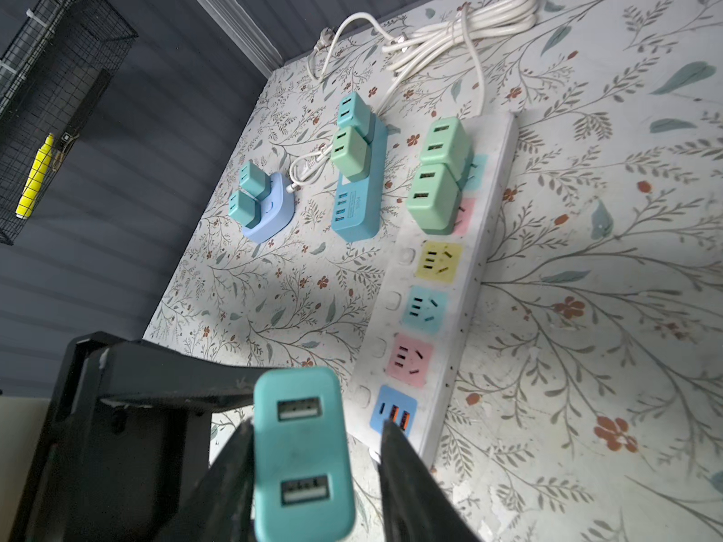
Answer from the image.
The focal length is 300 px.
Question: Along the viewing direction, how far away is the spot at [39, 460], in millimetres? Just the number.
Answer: 95

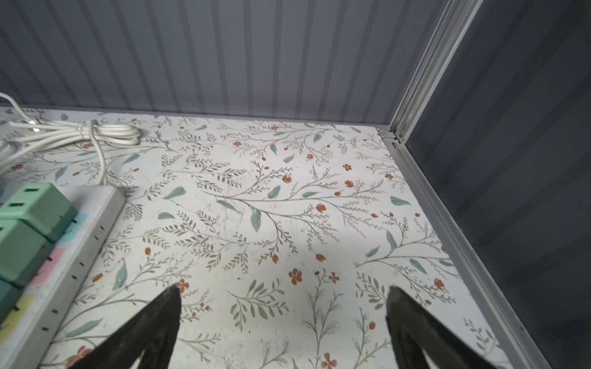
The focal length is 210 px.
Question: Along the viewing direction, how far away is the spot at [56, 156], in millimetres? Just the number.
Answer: 347

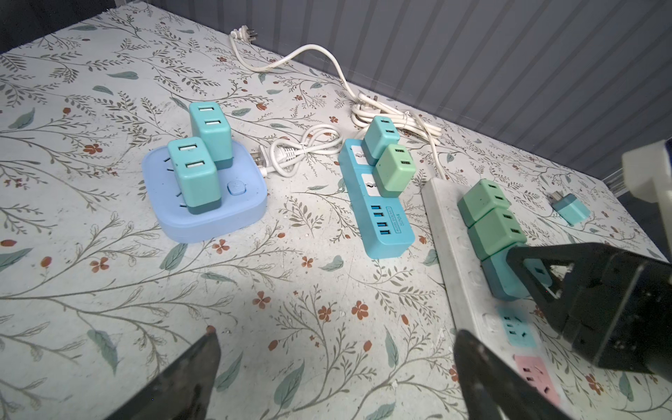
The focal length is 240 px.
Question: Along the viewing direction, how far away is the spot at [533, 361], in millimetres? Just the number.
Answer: 222

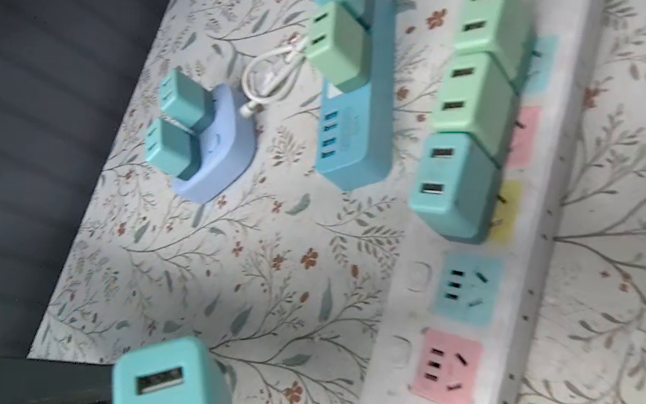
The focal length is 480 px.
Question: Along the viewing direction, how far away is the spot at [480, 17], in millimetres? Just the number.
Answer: 254

